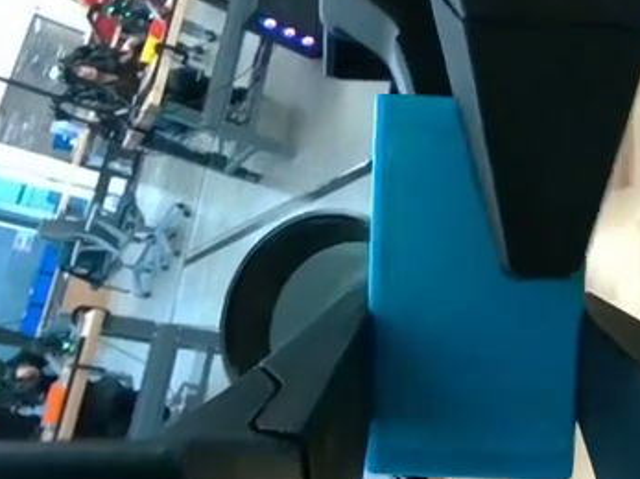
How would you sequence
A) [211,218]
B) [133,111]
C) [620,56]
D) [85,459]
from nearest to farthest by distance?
[85,459] → [620,56] → [133,111] → [211,218]

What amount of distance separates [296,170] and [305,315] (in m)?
3.025

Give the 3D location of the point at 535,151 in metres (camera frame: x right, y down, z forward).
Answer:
(0.029, -0.012, 0.077)

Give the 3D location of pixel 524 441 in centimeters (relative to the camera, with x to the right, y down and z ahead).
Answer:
(3.2, 3.2, 9.0)

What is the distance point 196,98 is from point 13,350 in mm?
1729

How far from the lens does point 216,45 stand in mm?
3371

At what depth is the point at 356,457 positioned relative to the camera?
0.088m

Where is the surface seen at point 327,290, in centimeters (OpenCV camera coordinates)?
(0.6, 3.1, 36.9)

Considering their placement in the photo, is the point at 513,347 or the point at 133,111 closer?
the point at 513,347

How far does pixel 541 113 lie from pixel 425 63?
43 mm

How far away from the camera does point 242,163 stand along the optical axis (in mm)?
3817

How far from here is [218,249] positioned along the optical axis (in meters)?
3.984

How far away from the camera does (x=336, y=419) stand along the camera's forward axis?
0.250 ft

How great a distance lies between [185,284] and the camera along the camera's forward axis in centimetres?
416.5

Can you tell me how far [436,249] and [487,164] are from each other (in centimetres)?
1.6

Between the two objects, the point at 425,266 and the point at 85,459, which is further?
the point at 425,266

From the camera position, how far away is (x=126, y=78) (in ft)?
11.025

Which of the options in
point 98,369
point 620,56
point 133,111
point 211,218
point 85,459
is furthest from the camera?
point 211,218

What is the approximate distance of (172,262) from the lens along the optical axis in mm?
4203

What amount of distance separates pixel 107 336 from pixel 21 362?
2.764 feet

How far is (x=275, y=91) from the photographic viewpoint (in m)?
4.090
